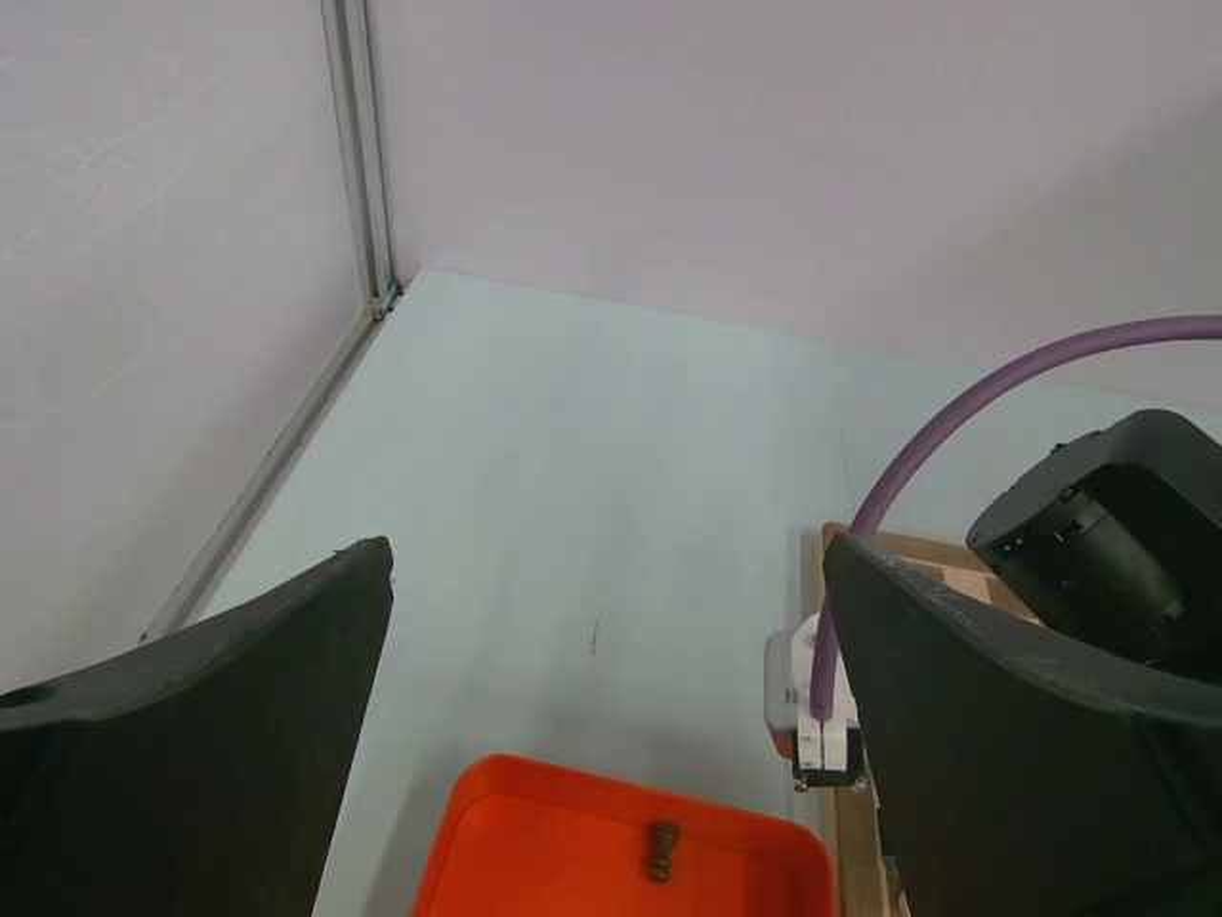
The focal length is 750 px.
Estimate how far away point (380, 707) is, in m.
0.435
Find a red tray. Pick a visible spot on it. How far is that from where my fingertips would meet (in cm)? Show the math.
Where the fingertips would meet: pixel (608, 552), depth ≈ 14.9 cm
Red tray: pixel (541, 839), depth ≈ 38.9 cm
Ahead = object depth - fingertip depth = 38.9 - 14.9 = 24.0 cm
Right of the fingertips ≈ -3.8 cm
Down from the fingertips ≈ 18.0 cm
Total distance = √(ahead² + right² + down²) = √(24.0² + (-3.8)² + 18.0²) = 30.2 cm
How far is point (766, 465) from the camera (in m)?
0.609
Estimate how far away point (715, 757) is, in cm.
43.4
